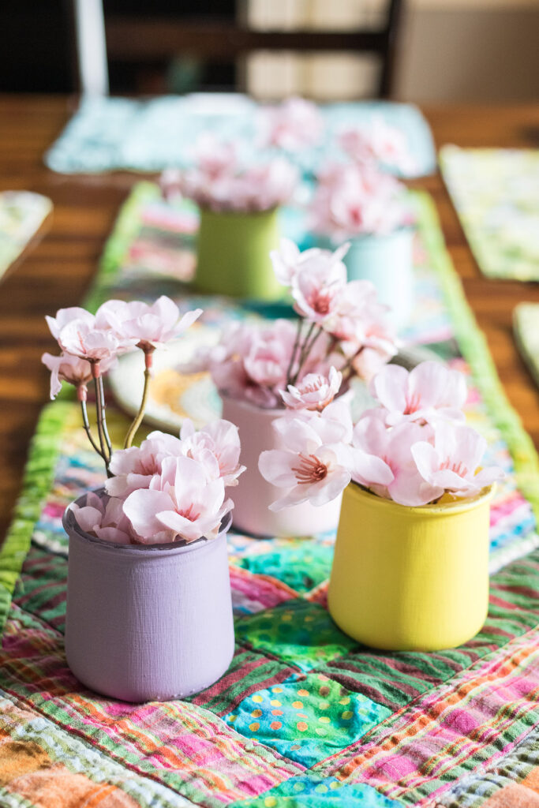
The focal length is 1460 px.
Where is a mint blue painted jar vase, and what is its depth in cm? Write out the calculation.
Pixel: (386, 270)
Endpoints: (371, 235), (408, 322)
Span in the image = √((408 − 371)² + (322 − 235)²) = 95 px
Actual span ≈ 6.9 cm
Depth = focal length × actual span / span in the image = 1460 × 6.9 / 95 = 106.0 cm
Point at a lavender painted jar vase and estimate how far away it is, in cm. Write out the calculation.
Pixel: (147, 615)
Endpoints: (69, 577), (232, 654)
Span in the image = √((232 − 69)² + (654 − 577)²) = 180 px
Actual span ≈ 8.2 cm
Depth = focal length × actual span / span in the image = 1460 × 8.2 / 180 = 66.5 cm
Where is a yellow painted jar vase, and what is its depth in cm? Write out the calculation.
Pixel: (410, 570)
Endpoints: (330, 586), (486, 558)
Span in the image = √((486 − 330)² + (586 − 558)²) = 158 px
Actual span ≈ 7.6 cm
Depth = focal length × actual span / span in the image = 1460 × 7.6 / 158 = 70.2 cm
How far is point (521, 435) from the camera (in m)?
0.91
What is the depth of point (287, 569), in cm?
77.3
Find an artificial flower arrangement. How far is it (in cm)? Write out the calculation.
Pixel: (146, 525)
Endpoints: (124, 302), (162, 697)
Span in the image = √((162 − 124)² + (697 − 302)²) = 397 px
Actual span ≈ 17.9 cm
Depth = focal length × actual span / span in the image = 1460 × 17.9 / 397 = 65.8 cm
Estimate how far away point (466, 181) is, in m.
1.47
